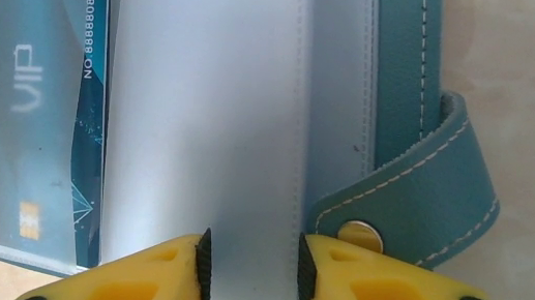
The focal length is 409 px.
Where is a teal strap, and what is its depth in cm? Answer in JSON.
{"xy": [438, 190], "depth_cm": 8.3}
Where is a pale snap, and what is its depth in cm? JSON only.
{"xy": [362, 234], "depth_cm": 8.7}
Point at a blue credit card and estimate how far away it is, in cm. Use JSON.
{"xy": [35, 86], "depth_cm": 12.0}
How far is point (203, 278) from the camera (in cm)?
8.3
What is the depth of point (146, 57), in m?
0.103
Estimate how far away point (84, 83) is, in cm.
11.5
